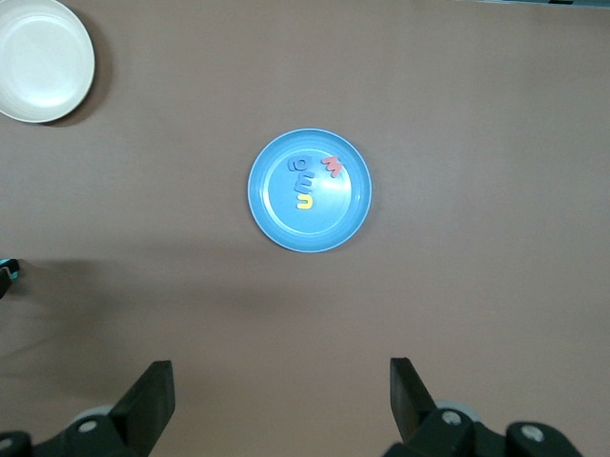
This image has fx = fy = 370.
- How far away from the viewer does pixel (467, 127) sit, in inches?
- 23.7 in.
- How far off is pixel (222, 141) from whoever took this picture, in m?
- 0.612 m.
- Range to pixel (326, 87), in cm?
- 60.3 cm.
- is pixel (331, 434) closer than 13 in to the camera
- No.
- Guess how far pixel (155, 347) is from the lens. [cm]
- 63.3 cm.
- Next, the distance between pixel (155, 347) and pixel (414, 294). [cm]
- 45.1 cm.
